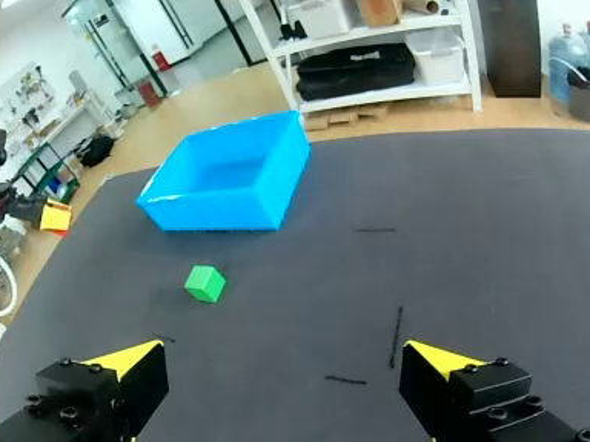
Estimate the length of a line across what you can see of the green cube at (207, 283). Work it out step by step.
Real size ≈ 4.3 cm
Edges: (190, 274), (222, 292)
Size in the image = √((222 − 190)² + (292 − 274)²) = 37 px
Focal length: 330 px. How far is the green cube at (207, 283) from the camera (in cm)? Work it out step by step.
Depth = focal length × real size / size in the image = 330 × 4.3 / 37 = 38.4 cm
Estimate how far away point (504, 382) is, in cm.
6.3
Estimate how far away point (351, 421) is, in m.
0.23
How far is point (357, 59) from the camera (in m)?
1.72
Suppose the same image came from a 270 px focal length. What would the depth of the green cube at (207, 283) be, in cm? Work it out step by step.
Depth = focal length × real size / size in the image = 270 × 4.3 / 37 = 31.4 cm
